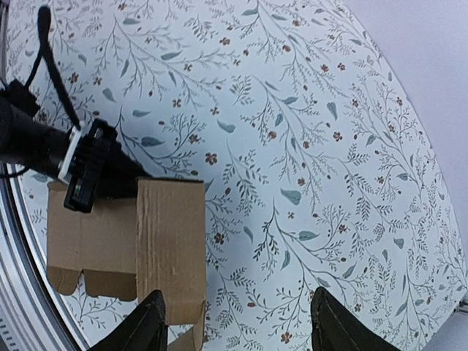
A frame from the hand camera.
[request] Compute the x-y correction (gripper frame, no approach) needed to point the gripper at the flowered table cover near (270, 100). Answer in a sentence.
[reply] The offset is 54 millimeters to the right and 36 millimeters up.
[request] How close are the fingertips to the box near (148, 248), distance-wise? Tell me briefly.
[reply] About 119 millimeters.
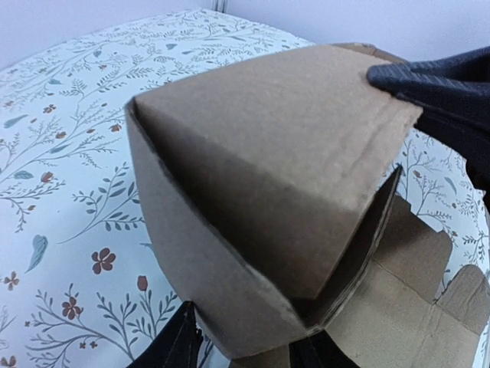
[request] How close are the fingertips to the flowered table cover near (87, 298), distance-wise? Tell me briefly.
[reply] About 94 millimeters.
